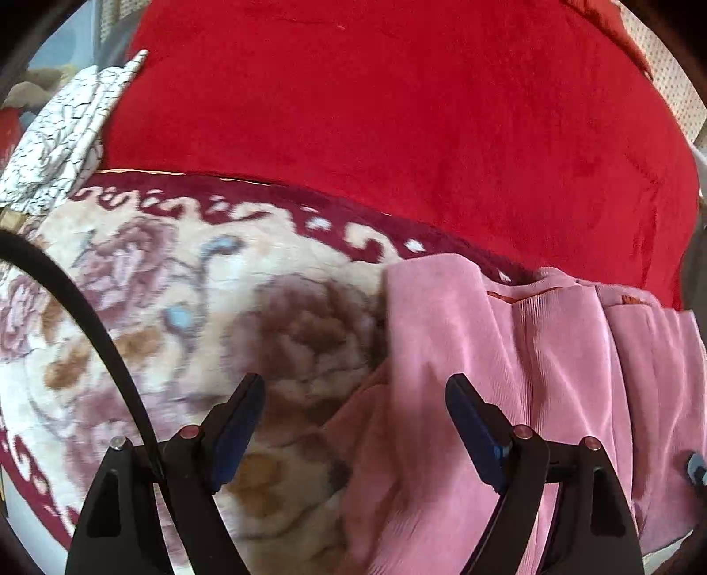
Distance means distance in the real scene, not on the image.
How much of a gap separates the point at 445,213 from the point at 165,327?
0.302 metres

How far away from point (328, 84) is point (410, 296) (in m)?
0.279

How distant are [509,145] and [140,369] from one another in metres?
0.436

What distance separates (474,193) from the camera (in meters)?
0.282

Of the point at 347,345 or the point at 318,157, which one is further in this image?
the point at 318,157

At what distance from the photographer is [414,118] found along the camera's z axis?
257mm

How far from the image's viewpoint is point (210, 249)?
0.199 meters

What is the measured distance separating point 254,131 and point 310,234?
179 millimetres

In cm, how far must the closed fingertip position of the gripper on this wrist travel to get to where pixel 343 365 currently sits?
4.8

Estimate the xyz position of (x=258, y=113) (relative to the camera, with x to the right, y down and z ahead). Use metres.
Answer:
(-0.116, -0.236, 0.260)

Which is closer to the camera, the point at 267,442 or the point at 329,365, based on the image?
the point at 267,442

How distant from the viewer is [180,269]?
18.9 centimetres

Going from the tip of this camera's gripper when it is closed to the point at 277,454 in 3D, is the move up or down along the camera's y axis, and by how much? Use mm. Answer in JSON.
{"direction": "down", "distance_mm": 53}

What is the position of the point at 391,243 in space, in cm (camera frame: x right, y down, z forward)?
(3.6, -5.5, 24.1)

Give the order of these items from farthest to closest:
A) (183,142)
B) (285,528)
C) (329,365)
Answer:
(183,142) → (329,365) → (285,528)

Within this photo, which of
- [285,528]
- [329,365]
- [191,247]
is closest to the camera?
[285,528]

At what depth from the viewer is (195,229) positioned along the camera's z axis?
0.217 metres

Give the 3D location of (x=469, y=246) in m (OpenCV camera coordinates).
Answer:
(0.125, -0.062, 0.268)

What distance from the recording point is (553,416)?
4.44 inches

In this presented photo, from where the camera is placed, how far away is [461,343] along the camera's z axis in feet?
0.452

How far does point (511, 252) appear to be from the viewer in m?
0.300

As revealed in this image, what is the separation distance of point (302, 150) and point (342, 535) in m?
0.359

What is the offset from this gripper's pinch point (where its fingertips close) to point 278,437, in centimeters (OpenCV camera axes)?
(-4.3, 4.4, 1.2)

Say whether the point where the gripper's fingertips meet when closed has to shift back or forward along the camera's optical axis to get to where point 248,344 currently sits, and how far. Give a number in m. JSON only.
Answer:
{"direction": "forward", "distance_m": 0.034}

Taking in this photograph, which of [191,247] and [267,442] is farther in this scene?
[191,247]

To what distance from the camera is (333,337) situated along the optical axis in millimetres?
184

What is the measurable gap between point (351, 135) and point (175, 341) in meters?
0.274
